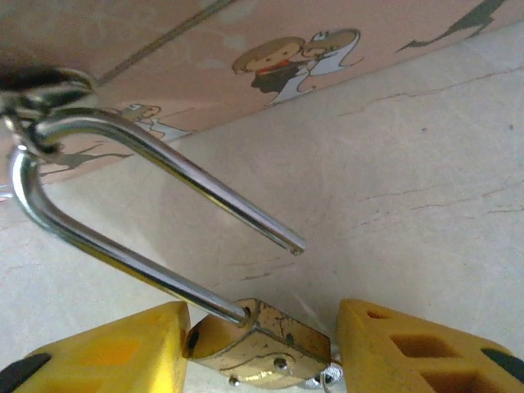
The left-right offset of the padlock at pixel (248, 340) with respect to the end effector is 4 mm left.
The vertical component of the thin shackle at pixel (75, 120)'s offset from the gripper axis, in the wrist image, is 61 mm up.
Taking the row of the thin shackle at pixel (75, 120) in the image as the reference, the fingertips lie below it.
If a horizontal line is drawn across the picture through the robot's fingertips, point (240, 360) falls below it.
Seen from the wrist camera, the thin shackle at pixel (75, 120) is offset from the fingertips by 30 mm left.
